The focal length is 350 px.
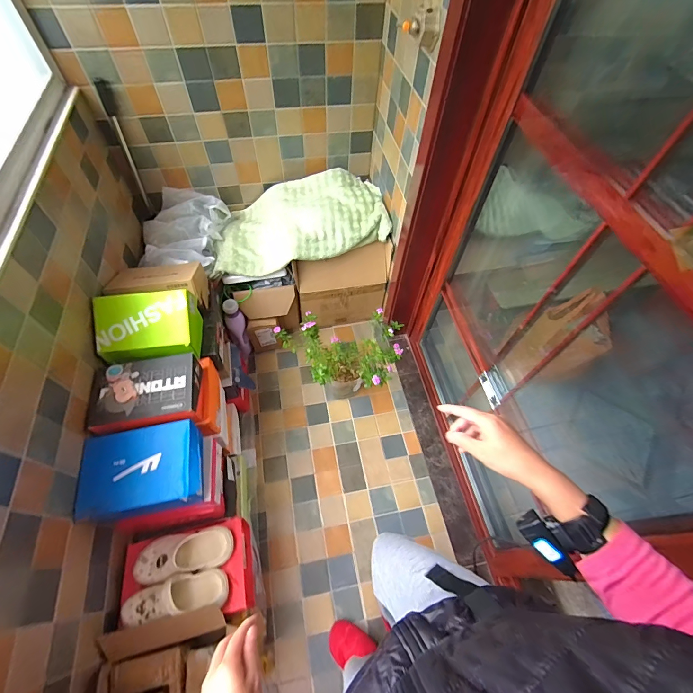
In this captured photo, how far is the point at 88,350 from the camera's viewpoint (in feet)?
3.385

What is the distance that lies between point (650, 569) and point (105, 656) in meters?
1.208

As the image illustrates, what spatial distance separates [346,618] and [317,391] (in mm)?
856

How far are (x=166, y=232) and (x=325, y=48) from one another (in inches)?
36.86

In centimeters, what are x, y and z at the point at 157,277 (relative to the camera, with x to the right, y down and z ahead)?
(-67.7, -24.9, 125.5)

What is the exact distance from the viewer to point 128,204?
143.5cm

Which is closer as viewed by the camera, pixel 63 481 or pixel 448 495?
pixel 63 481

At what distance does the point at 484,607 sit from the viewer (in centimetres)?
46.1

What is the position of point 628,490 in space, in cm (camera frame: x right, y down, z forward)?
(125.7, 63.9, 155.5)

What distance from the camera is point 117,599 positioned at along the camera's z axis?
0.988 meters

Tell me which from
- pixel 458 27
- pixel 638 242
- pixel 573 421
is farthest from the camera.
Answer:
pixel 573 421

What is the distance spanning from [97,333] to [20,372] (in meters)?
0.305

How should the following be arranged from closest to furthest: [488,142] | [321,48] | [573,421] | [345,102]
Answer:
[488,142], [321,48], [345,102], [573,421]

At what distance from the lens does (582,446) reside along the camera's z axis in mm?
1664

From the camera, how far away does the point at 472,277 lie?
1.567m

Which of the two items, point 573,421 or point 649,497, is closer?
point 649,497

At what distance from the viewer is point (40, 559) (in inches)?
29.30

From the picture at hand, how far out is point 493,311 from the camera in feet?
5.101

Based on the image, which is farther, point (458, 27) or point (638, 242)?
point (458, 27)

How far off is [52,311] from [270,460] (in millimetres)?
925

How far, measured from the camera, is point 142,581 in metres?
0.977

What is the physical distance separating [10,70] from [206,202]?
657mm

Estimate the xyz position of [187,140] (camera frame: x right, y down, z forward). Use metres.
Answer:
(-0.649, -0.840, 1.425)
